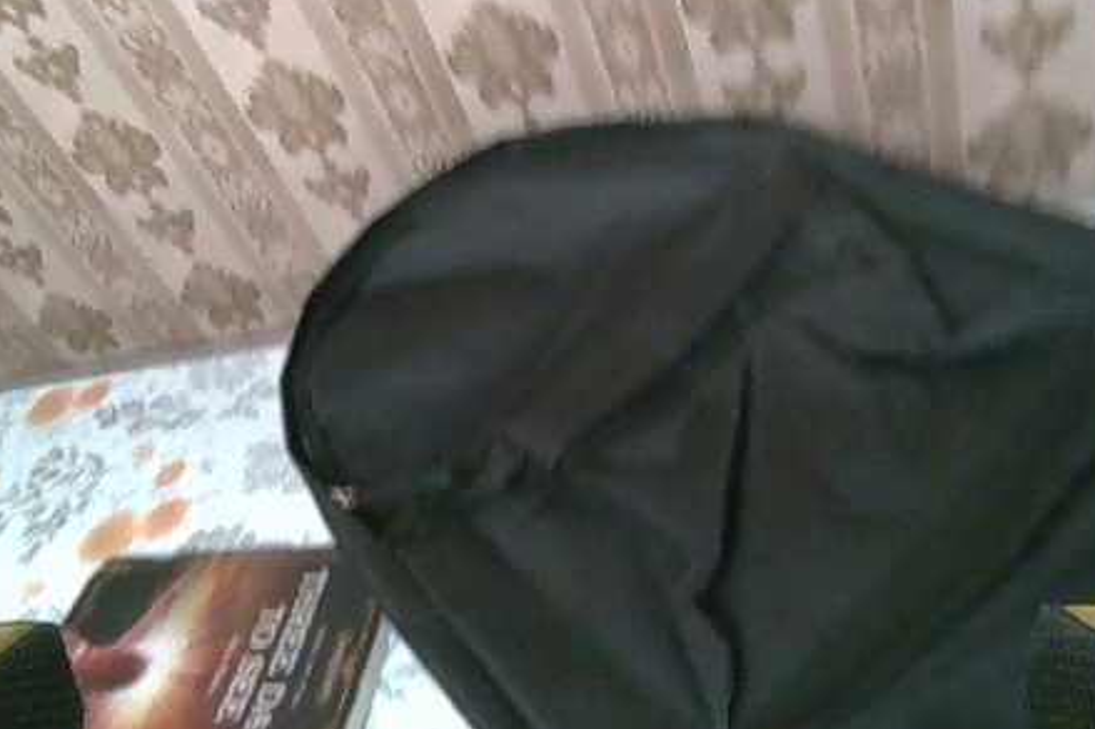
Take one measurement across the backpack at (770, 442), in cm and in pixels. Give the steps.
Real size ≈ 31.5 cm
Edges: (446, 696), (1058, 218)
Apparent size = √((1058 - 446)² + (696 - 218)²) = 777 px
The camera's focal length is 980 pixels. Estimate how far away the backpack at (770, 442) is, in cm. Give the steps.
Distance from the camera = focal length · real size / apparent size = 980 · 31.5 / 777 = 39.7 cm
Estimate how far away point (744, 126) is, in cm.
52.9
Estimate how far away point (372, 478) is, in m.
0.476
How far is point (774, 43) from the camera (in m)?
0.547
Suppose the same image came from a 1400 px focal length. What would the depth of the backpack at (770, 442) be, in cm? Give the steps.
Distance from the camera = focal length · real size / apparent size = 1400 · 31.5 / 777 = 56.8 cm
